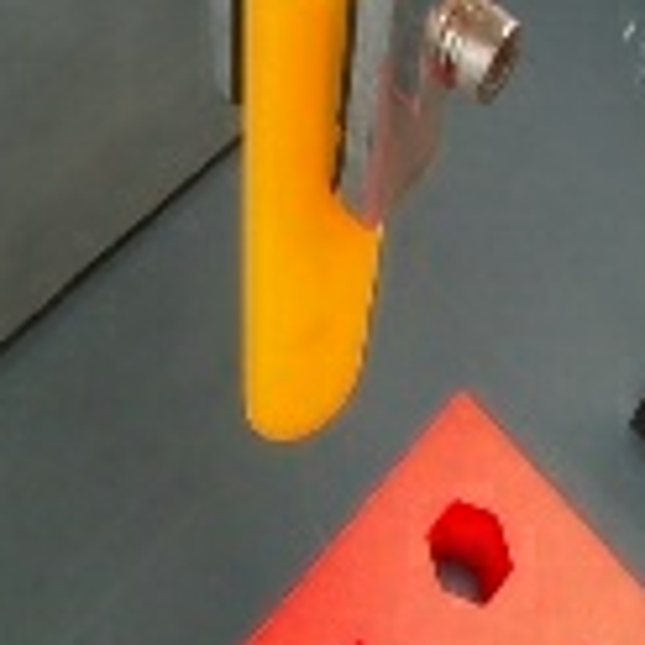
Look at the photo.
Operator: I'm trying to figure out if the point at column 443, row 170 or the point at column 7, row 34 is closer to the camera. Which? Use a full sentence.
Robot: Between the point at column 443, row 170 and the point at column 7, row 34, the one more in the foreground is the point at column 7, row 34.
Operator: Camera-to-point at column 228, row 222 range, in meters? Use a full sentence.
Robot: From the viewpoint of this photo, the point at column 228, row 222 is 0.48 metres away.
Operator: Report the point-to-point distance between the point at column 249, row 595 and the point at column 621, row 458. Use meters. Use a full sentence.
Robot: A straight line from the point at column 249, row 595 to the point at column 621, row 458 would be 0.20 metres long.
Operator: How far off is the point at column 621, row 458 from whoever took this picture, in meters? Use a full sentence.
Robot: The point at column 621, row 458 is at a depth of 0.43 metres.
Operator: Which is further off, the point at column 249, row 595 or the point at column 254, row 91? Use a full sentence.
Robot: Given the point at column 249, row 595 and the point at column 254, row 91, the farther one from the lens is the point at column 249, row 595.
